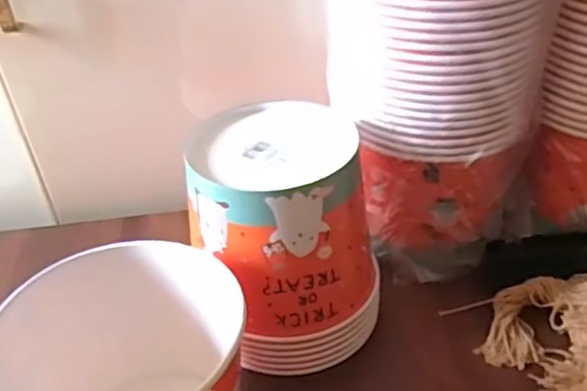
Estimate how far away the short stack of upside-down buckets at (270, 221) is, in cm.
51.4
